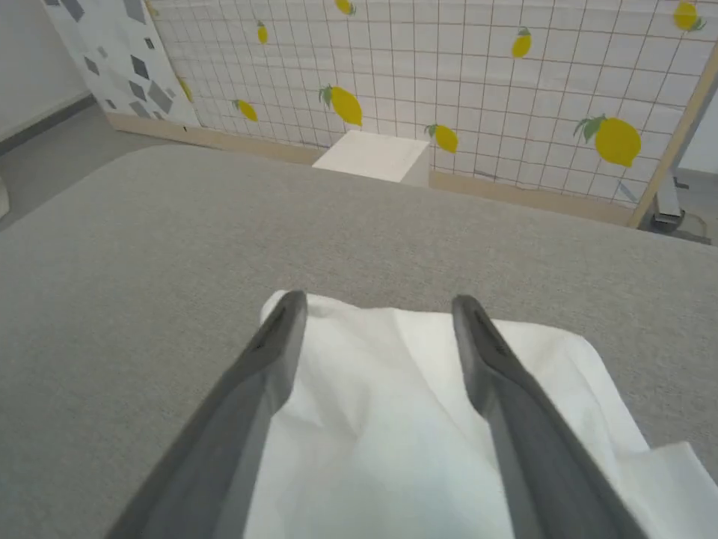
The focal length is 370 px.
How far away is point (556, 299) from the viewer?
0.823 feet

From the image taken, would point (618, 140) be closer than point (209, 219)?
No

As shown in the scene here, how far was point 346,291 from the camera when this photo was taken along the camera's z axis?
0.276 metres

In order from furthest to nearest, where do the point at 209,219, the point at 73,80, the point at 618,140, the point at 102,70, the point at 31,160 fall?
the point at 73,80 → the point at 31,160 → the point at 102,70 → the point at 618,140 → the point at 209,219

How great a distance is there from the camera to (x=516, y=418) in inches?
2.68

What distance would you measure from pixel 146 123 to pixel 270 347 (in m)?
1.527

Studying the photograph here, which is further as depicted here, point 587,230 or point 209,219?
point 209,219

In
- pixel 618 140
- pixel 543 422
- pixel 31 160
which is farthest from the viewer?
pixel 31 160

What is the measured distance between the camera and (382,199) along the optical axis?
1.180 feet

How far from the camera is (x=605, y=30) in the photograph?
0.560m

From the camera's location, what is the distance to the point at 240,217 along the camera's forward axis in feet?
1.180

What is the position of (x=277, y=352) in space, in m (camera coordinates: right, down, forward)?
(-0.018, 0.019, 0.083)

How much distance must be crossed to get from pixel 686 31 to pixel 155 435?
2.663 ft

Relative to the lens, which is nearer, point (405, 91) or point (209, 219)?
point (209, 219)

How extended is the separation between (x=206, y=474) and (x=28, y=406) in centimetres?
28.3

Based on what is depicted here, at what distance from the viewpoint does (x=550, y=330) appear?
0.727 feet

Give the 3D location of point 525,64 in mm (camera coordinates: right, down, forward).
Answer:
(299, -369, 648)

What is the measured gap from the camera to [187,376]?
0.798ft

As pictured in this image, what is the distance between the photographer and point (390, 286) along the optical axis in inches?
10.80

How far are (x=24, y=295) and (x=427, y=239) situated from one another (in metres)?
0.364

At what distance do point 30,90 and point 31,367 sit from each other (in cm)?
181.3

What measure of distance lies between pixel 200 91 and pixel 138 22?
0.227 metres

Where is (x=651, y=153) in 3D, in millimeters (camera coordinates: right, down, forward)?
(529, -210, 645)
